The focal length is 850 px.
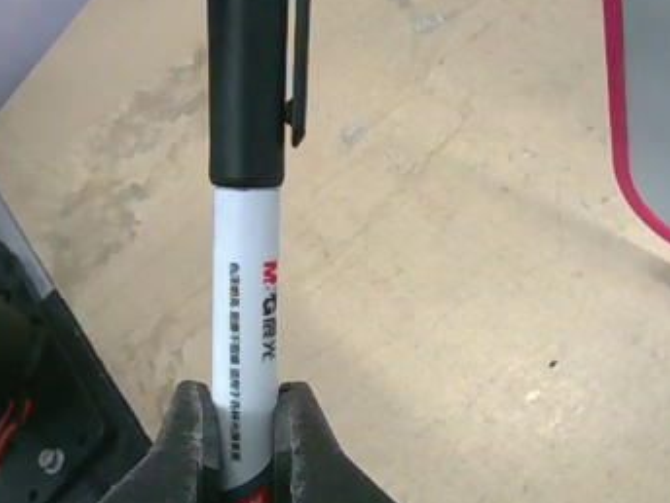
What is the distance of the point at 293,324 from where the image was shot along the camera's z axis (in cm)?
39.6

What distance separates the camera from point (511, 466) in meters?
0.309

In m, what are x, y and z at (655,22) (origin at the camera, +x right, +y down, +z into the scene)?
(0.089, -0.063, 0.249)

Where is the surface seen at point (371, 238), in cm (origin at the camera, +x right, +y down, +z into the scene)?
(1.6, -0.5, 39.6)

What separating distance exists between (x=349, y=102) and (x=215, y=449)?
348 mm

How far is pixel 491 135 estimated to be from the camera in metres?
0.387

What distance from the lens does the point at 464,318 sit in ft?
1.146

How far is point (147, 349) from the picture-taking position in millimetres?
441

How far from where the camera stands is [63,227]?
54.1 cm

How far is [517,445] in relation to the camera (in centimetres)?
31.2

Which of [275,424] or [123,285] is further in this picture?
[123,285]

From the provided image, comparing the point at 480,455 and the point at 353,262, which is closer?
the point at 480,455

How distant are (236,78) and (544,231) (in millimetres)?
253

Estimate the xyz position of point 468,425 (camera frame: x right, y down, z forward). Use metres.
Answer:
(0.050, 0.067, 0.325)

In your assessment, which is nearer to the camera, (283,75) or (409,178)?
(283,75)

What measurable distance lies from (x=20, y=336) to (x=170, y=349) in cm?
9.3

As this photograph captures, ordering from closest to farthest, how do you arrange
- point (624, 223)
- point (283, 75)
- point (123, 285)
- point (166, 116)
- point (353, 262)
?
point (283, 75) → point (624, 223) → point (353, 262) → point (123, 285) → point (166, 116)

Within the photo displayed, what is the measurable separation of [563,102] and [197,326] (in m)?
0.203

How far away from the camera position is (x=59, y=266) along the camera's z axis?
1.712ft

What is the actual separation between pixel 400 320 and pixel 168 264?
15.8cm

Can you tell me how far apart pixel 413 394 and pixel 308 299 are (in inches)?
3.07

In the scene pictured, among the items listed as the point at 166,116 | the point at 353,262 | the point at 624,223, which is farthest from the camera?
the point at 166,116

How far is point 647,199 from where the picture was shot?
0.972 ft
